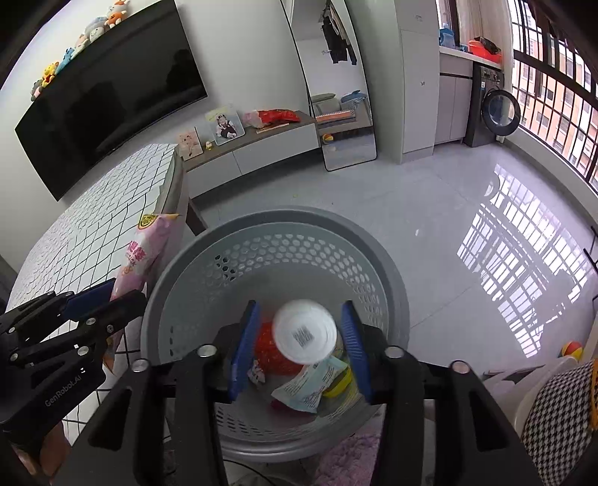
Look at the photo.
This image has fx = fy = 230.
Report the depth value at the basket at 284,219.
(1) 20.4 inches
(2) 10.6 inches
(2)
Tell me the distance between the camera and pixel 321,251.
(1) 11.1 inches
(2) 41.1 inches
(3) 78.9 inches
(4) 21.4 inches
(1)
Depth reading at the blurred white cup at 305,331?
(1) 19.2 inches
(2) 2.5 inches
(3) 4.9 inches
(4) 9.7 inches
(3)
Estimate how far from the lens the wrapper at 150,254 is.
(1) 8.3 inches
(2) 5.3 inches
(2)
How far away does pixel 185,320 sit from the point where this was shot?
(1) 5.3 inches
(2) 10.0 inches
(3) 18.7 inches
(2)
Please tell me whether pixel 313,253 or pixel 244,69 is farther from the camera.
(1) pixel 313,253
(2) pixel 244,69
(2)
Is pixel 154,291 or pixel 228,383 the nearer one?
(1) pixel 228,383
(2) pixel 154,291
(1)
